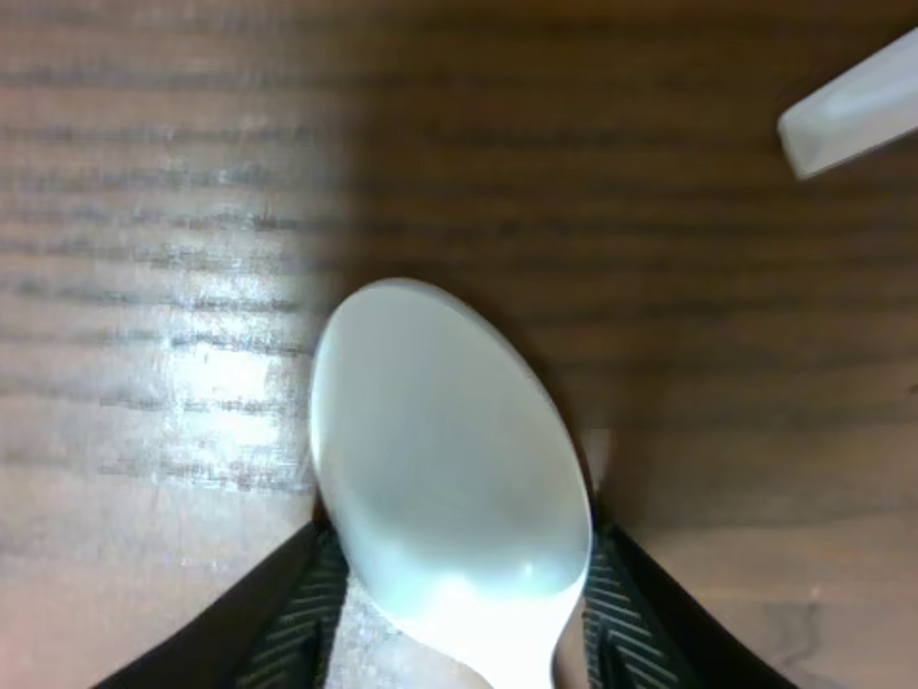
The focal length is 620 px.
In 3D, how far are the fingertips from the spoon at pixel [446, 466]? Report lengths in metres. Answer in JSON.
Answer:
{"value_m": 0.022}
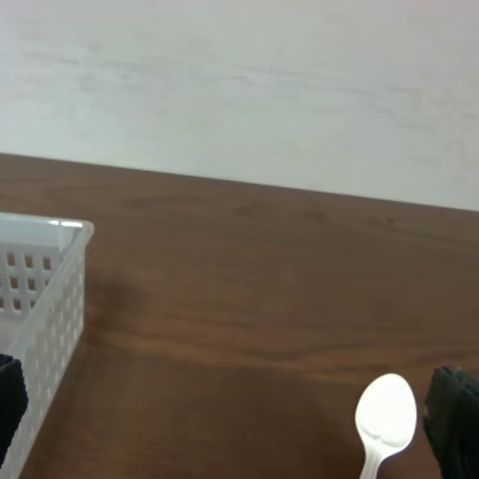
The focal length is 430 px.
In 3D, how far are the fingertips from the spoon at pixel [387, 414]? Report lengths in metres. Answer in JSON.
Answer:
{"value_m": 0.232}
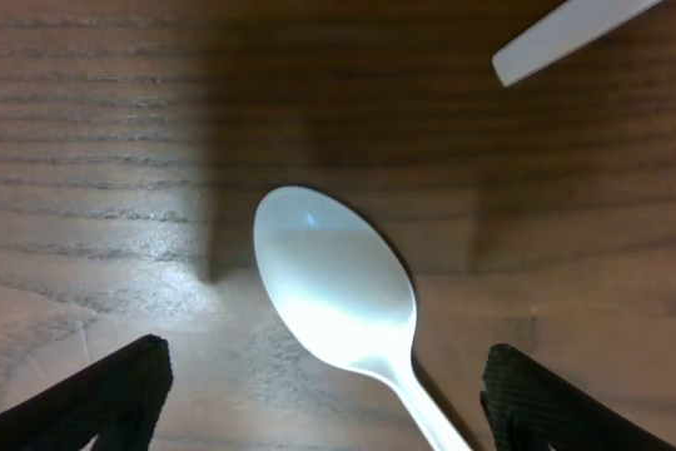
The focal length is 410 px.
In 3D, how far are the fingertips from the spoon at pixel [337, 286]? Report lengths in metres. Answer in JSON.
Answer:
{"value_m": 0.028}
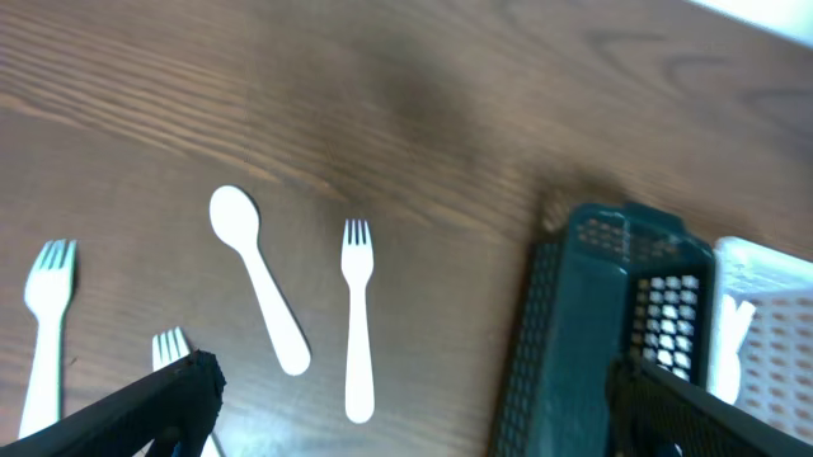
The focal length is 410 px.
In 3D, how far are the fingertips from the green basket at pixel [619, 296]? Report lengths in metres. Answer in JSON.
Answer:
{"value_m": 0.349}
